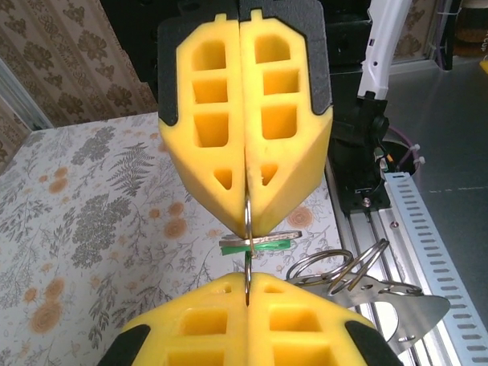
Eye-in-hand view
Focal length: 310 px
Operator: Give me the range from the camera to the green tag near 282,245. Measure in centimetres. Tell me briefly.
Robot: The camera is 9 cm from the green tag near 282,245.
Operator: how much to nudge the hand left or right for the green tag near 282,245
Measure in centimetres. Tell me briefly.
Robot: Probably 1 cm to the right.
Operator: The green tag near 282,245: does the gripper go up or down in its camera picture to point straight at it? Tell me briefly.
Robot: Up, in its own frame.
